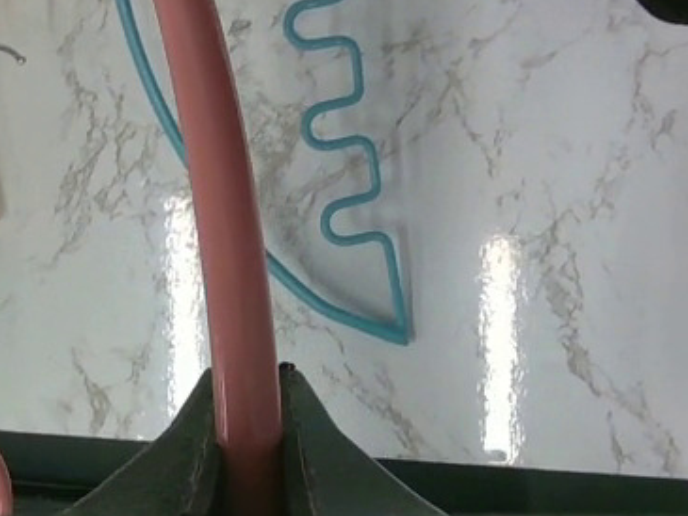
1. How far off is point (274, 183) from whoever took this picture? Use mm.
392 millimeters
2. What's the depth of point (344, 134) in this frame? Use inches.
15.2 inches
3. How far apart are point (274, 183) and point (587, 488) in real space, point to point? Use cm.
22.4 centimeters
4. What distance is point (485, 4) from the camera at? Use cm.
37.3 centimeters
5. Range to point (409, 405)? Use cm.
39.0 centimeters
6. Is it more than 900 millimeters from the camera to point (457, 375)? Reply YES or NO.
NO
